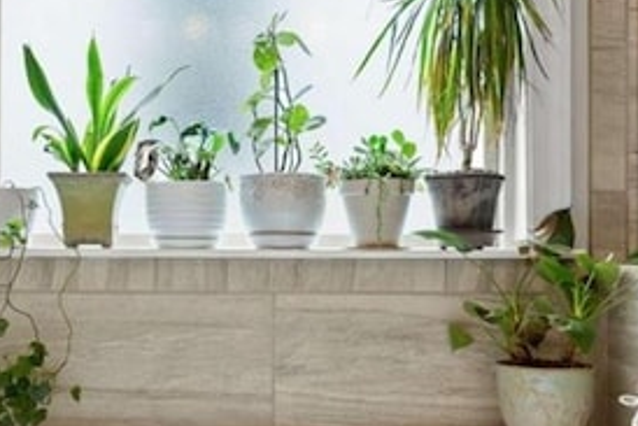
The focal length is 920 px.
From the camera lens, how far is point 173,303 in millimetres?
1763

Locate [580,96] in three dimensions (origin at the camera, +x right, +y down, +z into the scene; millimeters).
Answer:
(519, -229, 1895)

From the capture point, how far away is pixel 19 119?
1.95 meters

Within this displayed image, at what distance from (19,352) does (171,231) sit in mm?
378

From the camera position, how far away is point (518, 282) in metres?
1.82

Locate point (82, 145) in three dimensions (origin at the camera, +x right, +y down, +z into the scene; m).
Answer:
(-0.47, -0.13, 1.80)

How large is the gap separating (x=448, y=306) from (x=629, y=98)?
532mm

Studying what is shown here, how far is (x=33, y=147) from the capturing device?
76.7 inches

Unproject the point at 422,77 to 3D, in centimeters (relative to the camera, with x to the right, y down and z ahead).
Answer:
(20, -26, 181)

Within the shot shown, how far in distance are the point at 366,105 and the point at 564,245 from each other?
53 cm

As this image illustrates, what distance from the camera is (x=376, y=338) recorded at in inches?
70.5

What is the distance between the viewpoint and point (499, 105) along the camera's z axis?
5.76ft

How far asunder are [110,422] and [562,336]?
2.96 feet

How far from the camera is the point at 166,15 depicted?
1996 millimetres

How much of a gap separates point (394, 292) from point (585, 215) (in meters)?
0.42

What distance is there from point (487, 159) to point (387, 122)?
0.23 meters

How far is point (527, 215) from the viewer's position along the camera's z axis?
1.92 metres

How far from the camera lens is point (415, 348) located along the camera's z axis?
180 centimetres
